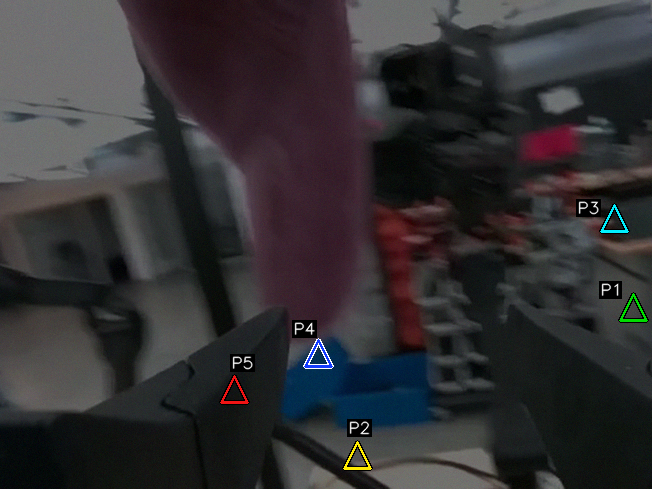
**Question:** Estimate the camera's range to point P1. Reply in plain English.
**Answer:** Seen from the camera, point P1 lies at a depth of 2.91 m.

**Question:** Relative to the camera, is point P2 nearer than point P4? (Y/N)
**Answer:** Y.

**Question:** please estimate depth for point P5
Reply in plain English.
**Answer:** Looking through the camera, point P5 is about 0.07 m away.

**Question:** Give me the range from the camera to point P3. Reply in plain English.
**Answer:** In this image, the depth of point P3 is roughly 2.00 m.

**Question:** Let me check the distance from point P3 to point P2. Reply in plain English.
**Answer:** The vector from point P3 to point P2 has a length of 1.72 m.

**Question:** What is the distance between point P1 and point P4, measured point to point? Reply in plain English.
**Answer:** A string stretched from point P1 to point P4 would measure 2.25 m.

